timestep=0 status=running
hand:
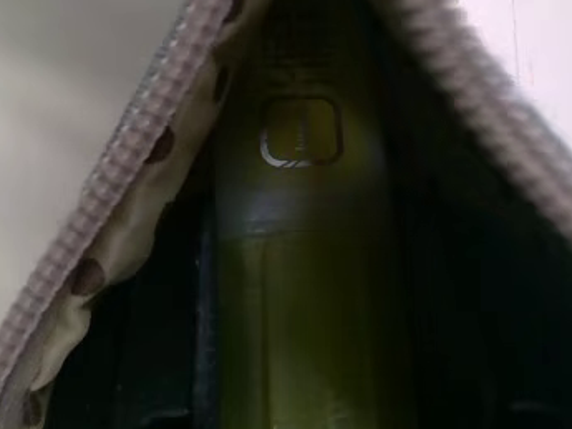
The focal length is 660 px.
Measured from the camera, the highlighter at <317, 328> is 69 millimeters away.
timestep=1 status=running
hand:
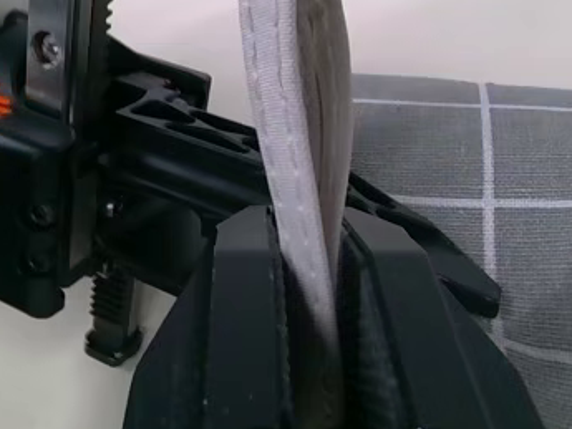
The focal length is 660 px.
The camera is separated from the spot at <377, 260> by 74 millimeters.
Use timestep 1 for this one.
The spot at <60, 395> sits 160 millimeters from the camera.
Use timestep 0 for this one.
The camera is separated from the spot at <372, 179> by 73 millimeters.
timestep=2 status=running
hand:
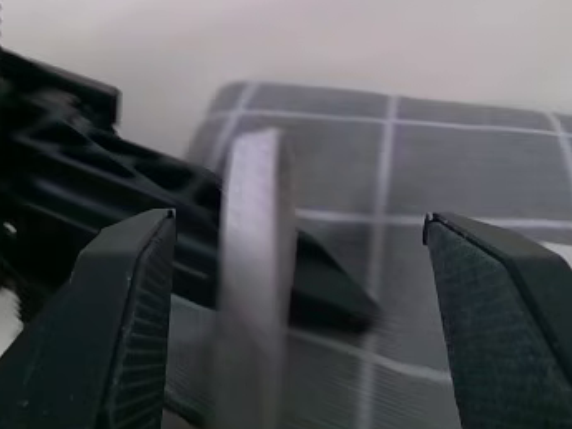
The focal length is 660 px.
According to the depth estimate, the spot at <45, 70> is 130 millimeters from the camera.
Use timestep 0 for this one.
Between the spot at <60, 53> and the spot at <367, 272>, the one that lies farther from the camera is the spot at <60, 53>.
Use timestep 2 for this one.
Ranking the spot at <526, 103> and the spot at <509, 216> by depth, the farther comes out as the spot at <526, 103>.
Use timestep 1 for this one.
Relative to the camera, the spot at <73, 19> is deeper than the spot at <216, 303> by 35 millimeters.
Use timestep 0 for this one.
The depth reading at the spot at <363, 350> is 69 millimeters.
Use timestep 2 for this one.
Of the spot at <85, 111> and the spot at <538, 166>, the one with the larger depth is the spot at <538, 166>.
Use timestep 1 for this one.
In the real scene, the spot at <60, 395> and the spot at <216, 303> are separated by 112 millimeters, point to point.
